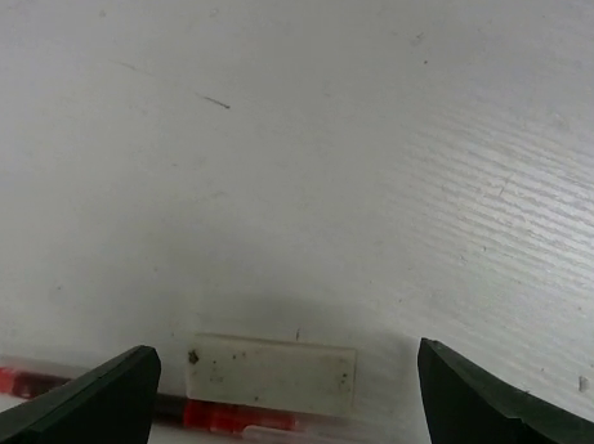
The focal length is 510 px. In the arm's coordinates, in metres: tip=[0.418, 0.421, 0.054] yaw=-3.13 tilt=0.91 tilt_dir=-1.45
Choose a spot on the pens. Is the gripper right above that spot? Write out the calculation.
Pens: pixel (213, 416)
Where the gripper would land: (294, 350)
Gap right in the image ≈ -0.027 m
Gap up in the image ≈ -0.022 m
Image right, in the arm's axes = (cos(yaw), sin(yaw)) = (cos(-3.13), sin(-3.13)) = (-1.000, -0.012)
Image up, in the arm's axes = (-sin(yaw), cos(yaw)) = (0.012, -1.000)
Move = gap right · image right + gap up · image up = -0.027 · (-1.000, -0.012) + (-0.022) · (0.012, -1.000) = (0.027, 0.022) m
New position = tip + move = (0.418, 0.421) + (0.027, 0.022) = (0.445, 0.443) m
Length of the move = √(0.027² + 0.022²) = 0.035 m
Lined up (within 0.02 m)? 0.035 ≥ 0.02, so no
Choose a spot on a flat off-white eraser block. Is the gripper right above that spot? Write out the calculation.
Flat off-white eraser block: pixel (271, 371)
Where the gripper would land: (294, 350)
Gap right in the image ≈ -0.007 m
Gap up in the image ≈ -0.007 m
Image right, in the arm's axes = (cos(yaw), sin(yaw)) = (cos(-3.13), sin(-3.13)) = (-1.000, -0.012)
Image up, in the arm's axes = (-sin(yaw), cos(yaw)) = (0.012, -1.000)
Move = gap right · image right + gap up · image up = -0.007 · (-1.000, -0.012) + (-0.007) · (0.012, -1.000) = (0.007, 0.007) m
New position = tip + move = (0.418, 0.421) + (0.007, 0.007) = (0.425, 0.428) m
Length of the move = √(0.007² + 0.007²) = 0.010 m
Lined up (within 0.02 m)? 0.010 < 0.02, so yes
